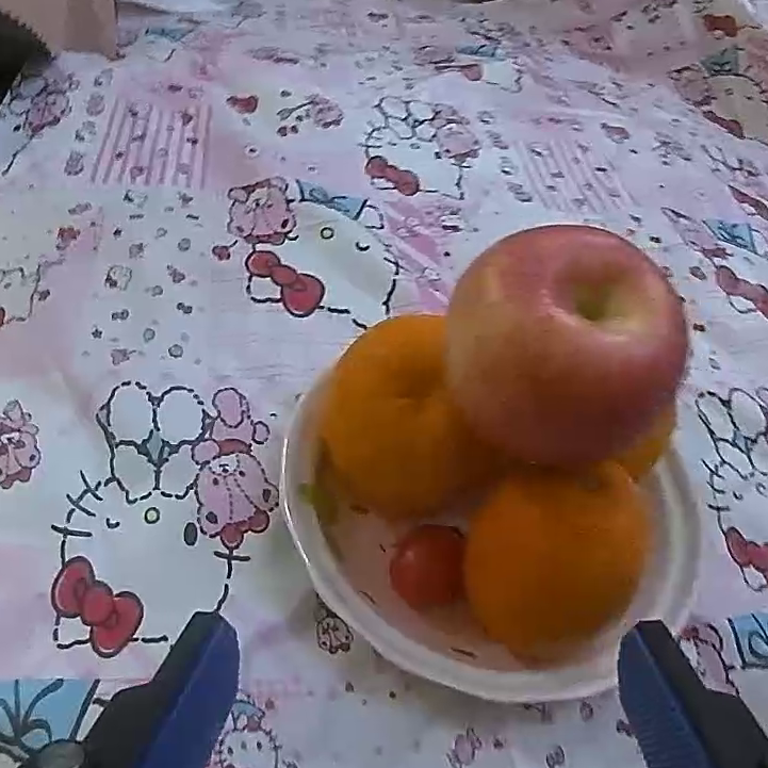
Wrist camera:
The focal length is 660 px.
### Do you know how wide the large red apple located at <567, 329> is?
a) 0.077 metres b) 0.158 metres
a

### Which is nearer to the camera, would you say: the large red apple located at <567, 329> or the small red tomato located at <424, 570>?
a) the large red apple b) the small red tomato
a

